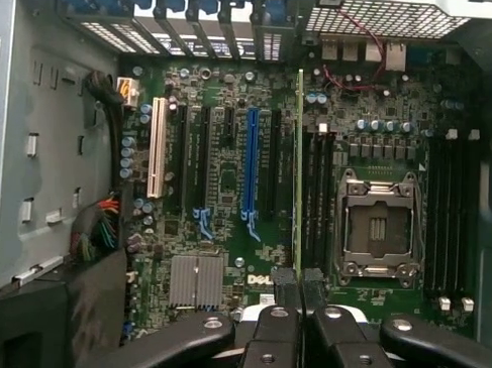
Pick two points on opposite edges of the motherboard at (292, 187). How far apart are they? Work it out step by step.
Physical size ≈ 30.6 cm
Edges: (133, 189), (477, 186)
Size in pixels = sqrt((477 - 133)^2 + (189 - 186)^2) = 344 px
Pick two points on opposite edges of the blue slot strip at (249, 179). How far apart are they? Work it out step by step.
Physical size ≈ 10.7 cm
Edges: (248, 110), (250, 235)
Size in pixels = sqrt((250 - 248)^2 + (235 - 110)^2) = 125 px
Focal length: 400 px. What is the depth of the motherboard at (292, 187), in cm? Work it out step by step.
Depth = focal length * physical size / size in pixels = 400 * 30.6 / 344 = 35.6 cm
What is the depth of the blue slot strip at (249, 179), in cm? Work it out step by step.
Depth = focal length * physical size / size in pixels = 400 * 10.7 / 125 = 34.2 cm
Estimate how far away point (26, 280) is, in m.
0.226
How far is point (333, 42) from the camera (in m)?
0.343
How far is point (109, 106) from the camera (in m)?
0.330
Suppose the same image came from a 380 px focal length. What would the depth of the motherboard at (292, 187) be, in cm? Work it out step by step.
Depth = focal length * physical size / size in pixels = 380 * 30.6 / 344 = 33.8 cm
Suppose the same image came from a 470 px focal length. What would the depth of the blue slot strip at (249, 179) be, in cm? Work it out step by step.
Depth = focal length * physical size / size in pixels = 470 * 10.7 / 125 = 40.2 cm
